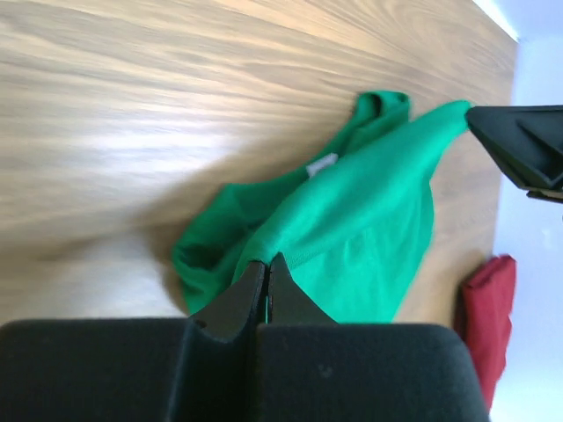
What's the 3D distance the spot at pixel (172, 270) to the spot at pixel (453, 223)? Answer: 17.2 in
How far would I have to move to get from the spot at pixel (277, 21) to the spot at pixel (67, 156) in a straight line? Answer: 5.8 in
camera to the spot at pixel (67, 156) distance pls Answer: 5.7 in
What depth would a depth sensor at the camera report for the spot at pixel (172, 270)? Answer: 7.4 in
